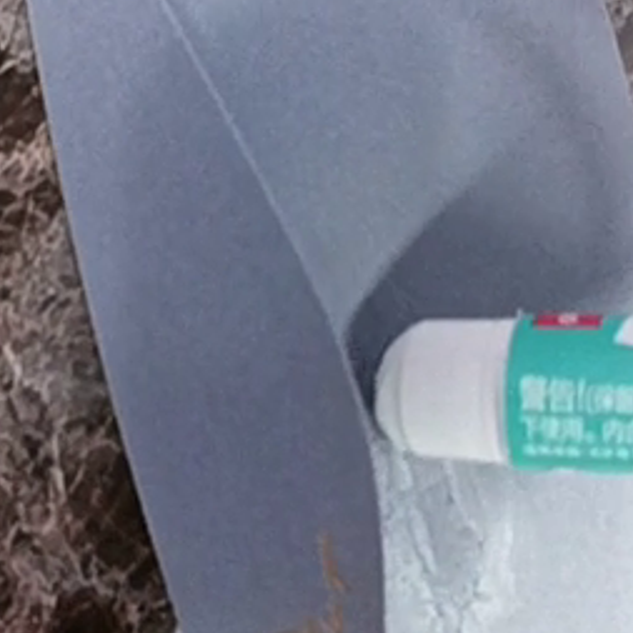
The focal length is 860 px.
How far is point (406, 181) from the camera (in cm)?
14.1
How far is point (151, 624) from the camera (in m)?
0.120
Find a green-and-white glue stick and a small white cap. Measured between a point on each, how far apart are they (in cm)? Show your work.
Green-and-white glue stick: at (559, 391), depth ~ 11.3 cm
Small white cap: at (441, 379), depth ~ 12.2 cm
Difference across the image ~ 1.5 cm
Depth difference = 12.2 - 11.3 = 0.9 cm
Distance = sqrt(difference across the image**2 + depth difference**2) = sqrt(1.5**2 + 0.9**2) = 1.7 cm
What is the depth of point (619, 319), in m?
0.116
